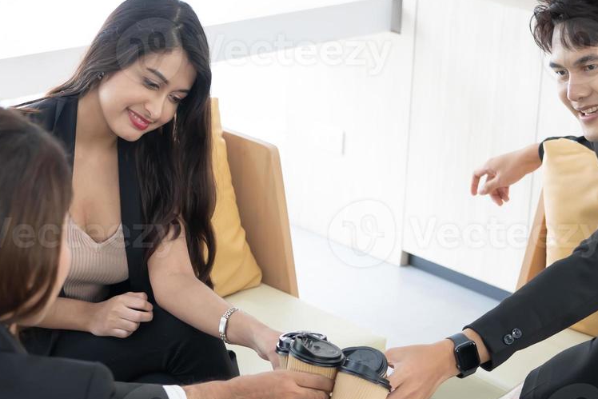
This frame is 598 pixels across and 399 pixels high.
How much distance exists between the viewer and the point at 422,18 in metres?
4.14

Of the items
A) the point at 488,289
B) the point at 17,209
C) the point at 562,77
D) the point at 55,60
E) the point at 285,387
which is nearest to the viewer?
the point at 17,209

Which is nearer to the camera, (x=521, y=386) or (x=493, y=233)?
(x=521, y=386)

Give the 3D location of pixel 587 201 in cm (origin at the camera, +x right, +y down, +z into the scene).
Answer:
(60, 1, 276)

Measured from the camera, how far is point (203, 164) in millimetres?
2485

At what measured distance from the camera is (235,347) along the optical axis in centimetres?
267

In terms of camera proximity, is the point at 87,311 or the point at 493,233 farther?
the point at 493,233

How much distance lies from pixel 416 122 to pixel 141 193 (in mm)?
1913

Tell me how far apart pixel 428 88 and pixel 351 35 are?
0.30 metres

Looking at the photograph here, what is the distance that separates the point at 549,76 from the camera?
12.4ft

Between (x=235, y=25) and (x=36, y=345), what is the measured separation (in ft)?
5.88

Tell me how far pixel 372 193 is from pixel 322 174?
0.77 feet

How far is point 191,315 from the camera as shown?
2393mm

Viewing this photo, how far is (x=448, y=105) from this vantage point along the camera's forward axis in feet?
13.5

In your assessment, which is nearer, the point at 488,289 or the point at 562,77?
the point at 562,77

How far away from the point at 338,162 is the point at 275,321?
5.88ft

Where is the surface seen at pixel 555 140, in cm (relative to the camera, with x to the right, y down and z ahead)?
(54, -12, 281)

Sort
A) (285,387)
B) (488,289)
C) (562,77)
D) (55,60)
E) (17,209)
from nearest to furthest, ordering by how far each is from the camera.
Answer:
(17,209) < (285,387) < (562,77) < (55,60) < (488,289)

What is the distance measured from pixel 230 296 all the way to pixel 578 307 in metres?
0.93

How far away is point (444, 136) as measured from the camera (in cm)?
415

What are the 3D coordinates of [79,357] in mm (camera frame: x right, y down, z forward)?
(-392, 281, 2291)

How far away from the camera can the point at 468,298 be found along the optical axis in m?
4.18

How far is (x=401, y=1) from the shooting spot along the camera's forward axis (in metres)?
4.20
